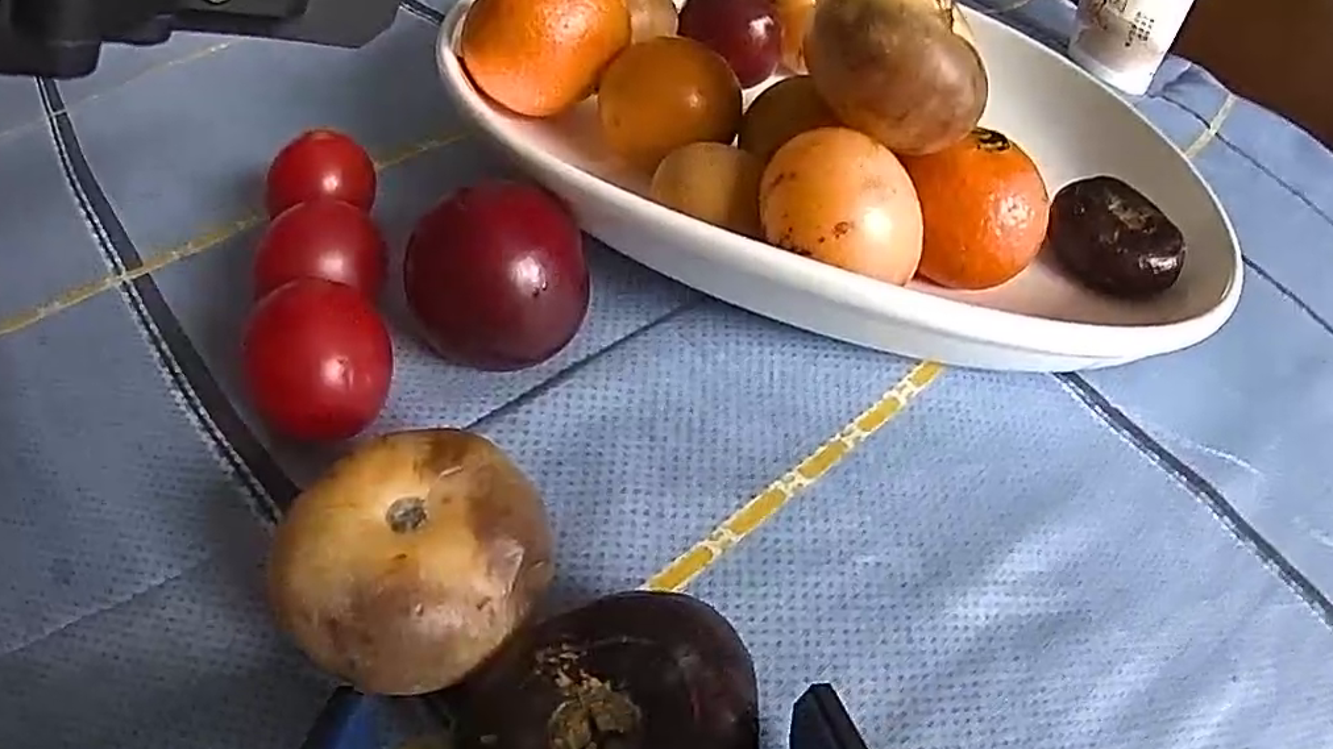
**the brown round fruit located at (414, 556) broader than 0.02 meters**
yes

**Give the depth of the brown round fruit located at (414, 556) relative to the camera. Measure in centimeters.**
11.4 centimeters from the camera.

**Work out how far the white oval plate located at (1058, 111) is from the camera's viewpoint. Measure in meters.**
Somewhere near 0.257 meters.

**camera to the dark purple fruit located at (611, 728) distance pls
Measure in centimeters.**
The depth is 11.0 centimeters.

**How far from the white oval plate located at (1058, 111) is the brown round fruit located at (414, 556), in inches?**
I'd say 11.9 inches.

